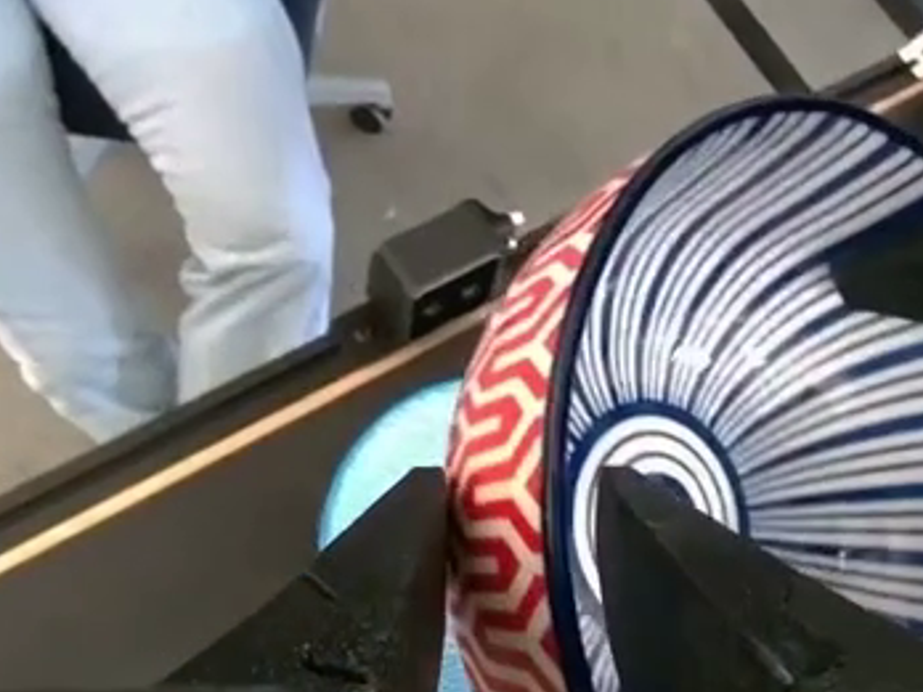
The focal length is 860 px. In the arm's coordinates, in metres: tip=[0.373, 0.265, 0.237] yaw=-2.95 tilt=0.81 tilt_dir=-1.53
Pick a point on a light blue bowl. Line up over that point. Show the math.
Light blue bowl: pixel (401, 441)
Where the gripper would land: (546, 515)
Gap right in the image ≈ -0.004 m
Gap up in the image ≈ 0.072 m
Image right, in the arm's axes = (cos(yaw), sin(yaw)) = (cos(-2.95), sin(-2.95)) = (-0.982, -0.190)
Image up, in the arm's axes = (-sin(yaw), cos(yaw)) = (0.190, -0.982)
Move = gap right × image right + gap up × image up = -0.004 × (-0.982, -0.190) + 0.072 × (0.190, -0.982) = (0.018, -0.070) m
New position = tip + move = (0.373, 0.265) + (0.018, -0.070) = (0.391, 0.195) m
Length of the move = √(0.018² + (-0.070)²) = 0.072 m
Lined up before moving (within 0.02 m)? 0.072 ≥ 0.02, so no
